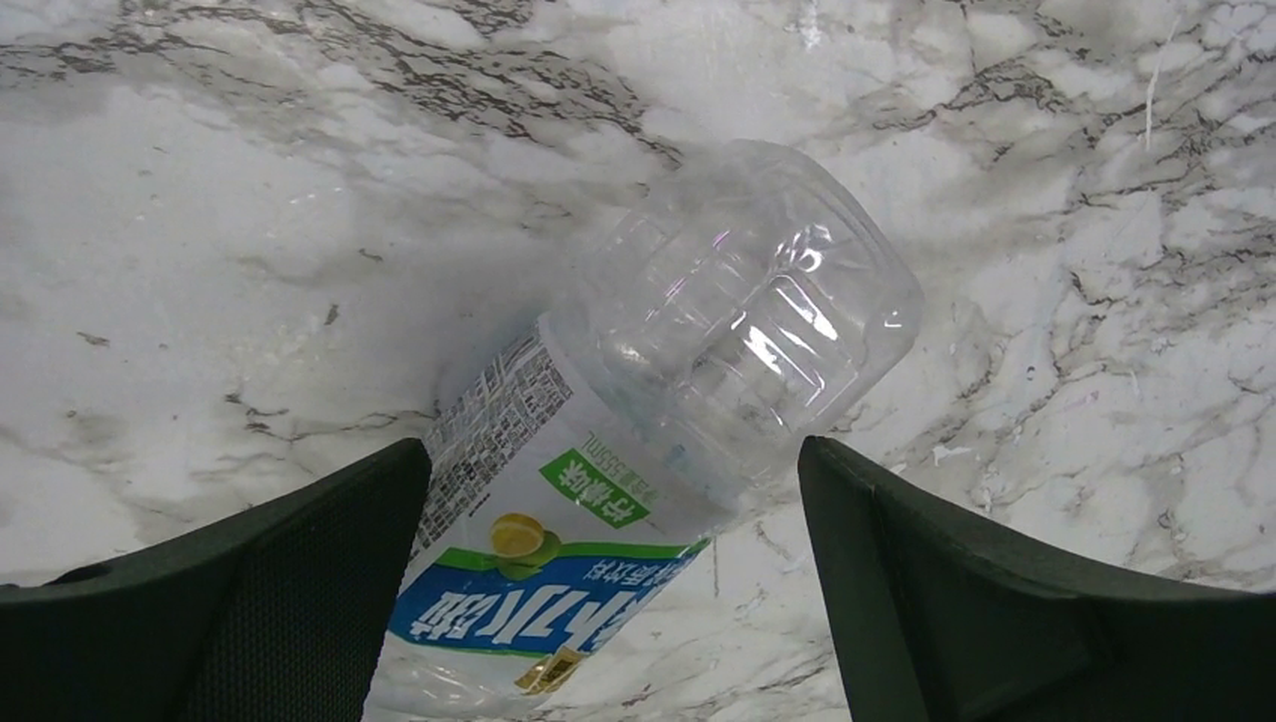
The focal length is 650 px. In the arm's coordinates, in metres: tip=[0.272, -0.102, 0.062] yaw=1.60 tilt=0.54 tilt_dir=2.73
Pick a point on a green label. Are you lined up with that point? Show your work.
Green label: pixel (569, 473)
Spot straight below the gripper: (611, 450)
Gap right in the image ~ -0.010 m
Gap up in the image ~ -0.003 m
Image right, in the arm's axes = (cos(yaw), sin(yaw)) = (cos(1.60), sin(1.60)) = (-0.029, 1.000)
Image up, in the arm's axes = (-sin(yaw), cos(yaw)) = (-1.000, -0.029)
Move = gap right * image right + gap up * image up = -0.010 * (-0.029, 1.000) + (-0.003) * (-1.000, -0.029) = (0.003, -0.010) m
Goal = tip + move = (0.272, -0.102) + (0.003, -0.010) = (0.275, -0.112) m
Distance to move = sqrt(0.003**2 + (-0.010)**2) = 0.010 m
Lined up (within 0.02 m)? 0.010 < 0.02, so yes
